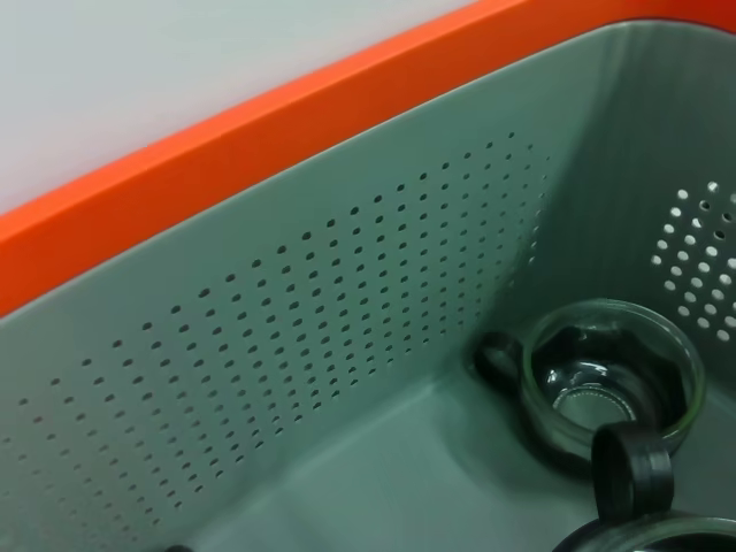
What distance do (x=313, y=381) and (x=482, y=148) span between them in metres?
0.117

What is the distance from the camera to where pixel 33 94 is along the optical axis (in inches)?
6.94

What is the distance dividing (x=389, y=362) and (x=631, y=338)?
4.41 inches

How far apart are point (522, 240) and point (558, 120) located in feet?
0.207

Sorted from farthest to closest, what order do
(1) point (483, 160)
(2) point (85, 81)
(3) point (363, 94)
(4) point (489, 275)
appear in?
(4) point (489, 275) → (1) point (483, 160) → (3) point (363, 94) → (2) point (85, 81)

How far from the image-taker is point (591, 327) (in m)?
0.329

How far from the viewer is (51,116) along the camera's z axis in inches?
7.15

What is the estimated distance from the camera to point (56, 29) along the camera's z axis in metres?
0.171

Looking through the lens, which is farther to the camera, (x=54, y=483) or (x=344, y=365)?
(x=344, y=365)

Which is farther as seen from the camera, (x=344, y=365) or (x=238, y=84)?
(x=344, y=365)

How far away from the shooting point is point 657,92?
270 millimetres

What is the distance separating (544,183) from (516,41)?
0.253ft

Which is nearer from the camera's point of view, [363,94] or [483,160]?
[363,94]

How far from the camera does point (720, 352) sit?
32.7 cm

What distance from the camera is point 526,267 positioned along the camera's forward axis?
336 mm

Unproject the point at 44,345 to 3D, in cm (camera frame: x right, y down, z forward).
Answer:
(-8.9, 1.8, 19.8)

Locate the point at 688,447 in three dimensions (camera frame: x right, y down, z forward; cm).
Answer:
(14.9, 7.6, 32.2)

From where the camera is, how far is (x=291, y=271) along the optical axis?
0.244m

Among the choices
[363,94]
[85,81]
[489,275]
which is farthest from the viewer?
[489,275]

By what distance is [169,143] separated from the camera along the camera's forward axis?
0.633ft

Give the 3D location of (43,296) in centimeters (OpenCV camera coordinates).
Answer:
(-8.5, 0.4, 18.9)

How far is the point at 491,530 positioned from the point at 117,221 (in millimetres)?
208

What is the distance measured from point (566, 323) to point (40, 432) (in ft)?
0.741
